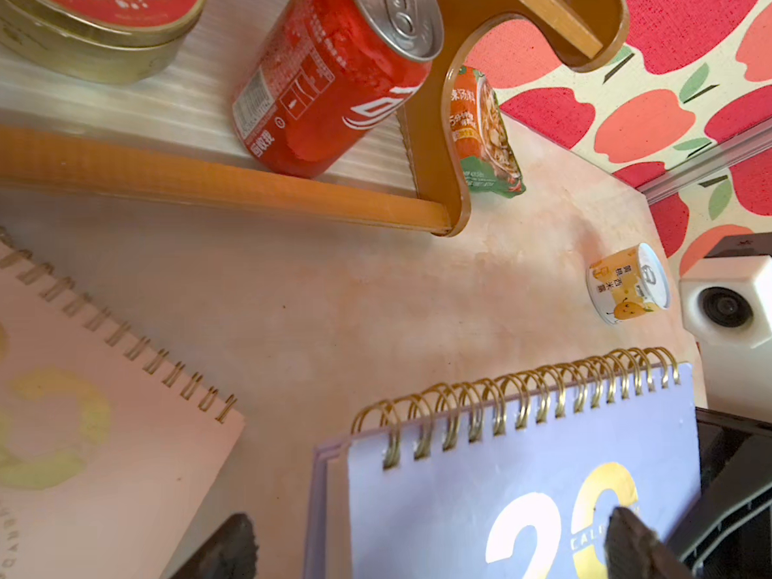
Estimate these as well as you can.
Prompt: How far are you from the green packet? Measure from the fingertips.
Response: 0.345 meters

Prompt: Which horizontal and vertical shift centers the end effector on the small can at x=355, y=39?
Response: Left by 0.027 meters / up by 0.090 meters

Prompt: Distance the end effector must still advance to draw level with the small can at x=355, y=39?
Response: 0.136 meters

